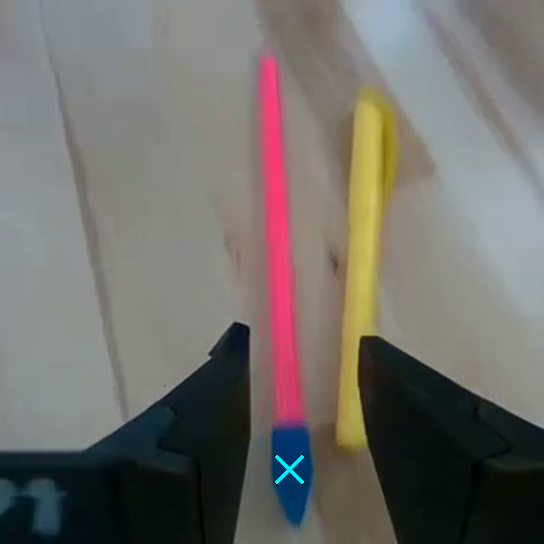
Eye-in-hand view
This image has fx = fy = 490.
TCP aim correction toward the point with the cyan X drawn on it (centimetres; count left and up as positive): [+0, -4]
